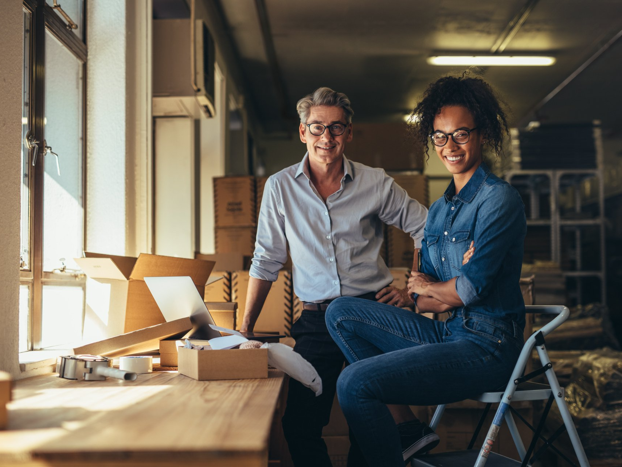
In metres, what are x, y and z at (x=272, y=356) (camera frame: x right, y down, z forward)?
(-0.10, 0.32, 1.51)

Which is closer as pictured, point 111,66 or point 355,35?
point 111,66

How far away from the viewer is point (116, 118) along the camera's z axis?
2804 mm

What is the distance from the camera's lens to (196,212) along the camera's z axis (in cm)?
517

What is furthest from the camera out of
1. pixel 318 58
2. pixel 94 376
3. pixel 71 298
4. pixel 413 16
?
pixel 318 58

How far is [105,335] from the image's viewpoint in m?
2.22

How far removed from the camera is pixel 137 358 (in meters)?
1.64

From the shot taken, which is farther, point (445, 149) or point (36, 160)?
point (36, 160)

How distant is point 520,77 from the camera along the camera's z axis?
7528 millimetres

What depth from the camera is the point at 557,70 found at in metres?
7.30

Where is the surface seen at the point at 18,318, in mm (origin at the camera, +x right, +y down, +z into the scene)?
(-868, 253, 1697)

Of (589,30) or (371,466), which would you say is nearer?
(371,466)

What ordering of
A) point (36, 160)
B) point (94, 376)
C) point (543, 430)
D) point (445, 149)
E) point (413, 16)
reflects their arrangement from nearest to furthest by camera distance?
point (94, 376)
point (445, 149)
point (36, 160)
point (543, 430)
point (413, 16)

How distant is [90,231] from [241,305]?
0.96 metres

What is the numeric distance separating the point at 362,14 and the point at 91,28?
3282 millimetres

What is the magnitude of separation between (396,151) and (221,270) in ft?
6.72

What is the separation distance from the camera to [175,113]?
4.02 metres

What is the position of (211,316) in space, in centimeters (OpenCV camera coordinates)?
(-34, 28, 195)

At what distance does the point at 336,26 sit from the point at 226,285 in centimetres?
351

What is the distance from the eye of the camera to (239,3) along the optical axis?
5388 mm

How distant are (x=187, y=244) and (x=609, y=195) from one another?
7727mm

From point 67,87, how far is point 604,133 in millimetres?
10474

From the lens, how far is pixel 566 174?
656 centimetres
